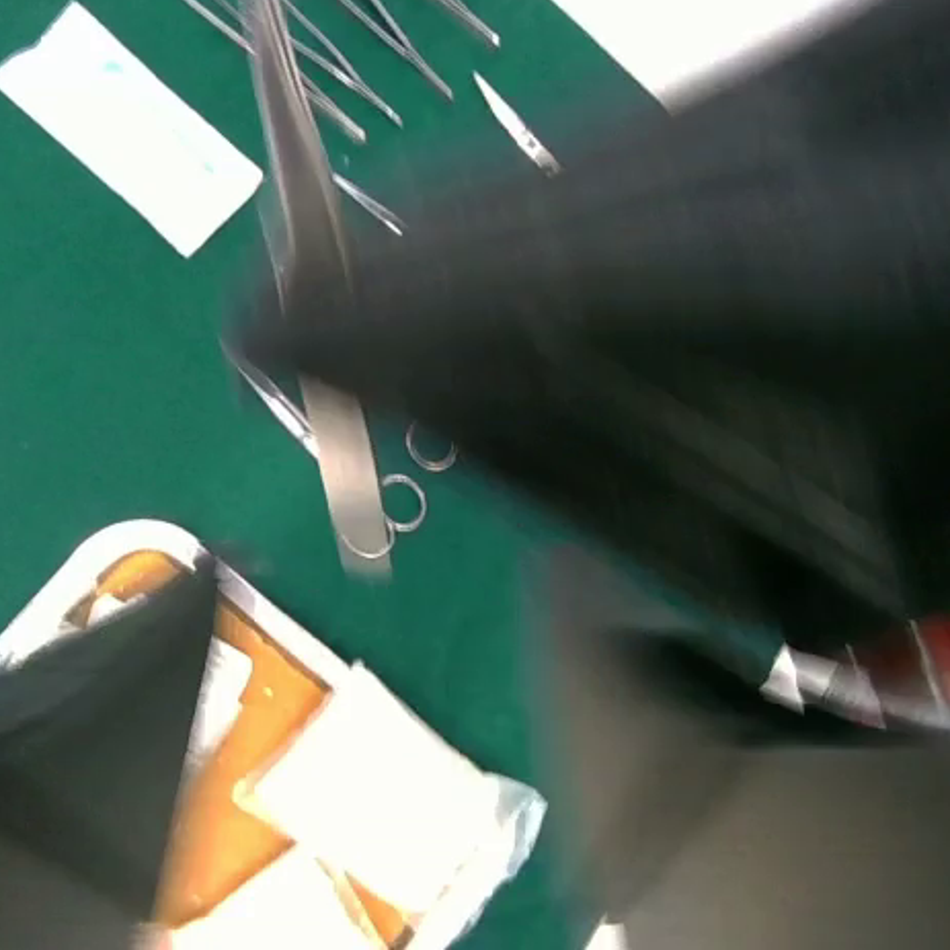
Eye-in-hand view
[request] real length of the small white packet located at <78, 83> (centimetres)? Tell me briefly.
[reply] Estimated 12.9 centimeters.
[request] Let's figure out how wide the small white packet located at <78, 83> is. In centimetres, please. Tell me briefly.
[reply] About 5.8 centimeters.
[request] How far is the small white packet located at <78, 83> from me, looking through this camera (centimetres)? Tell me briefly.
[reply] 40.7 centimeters from the camera.
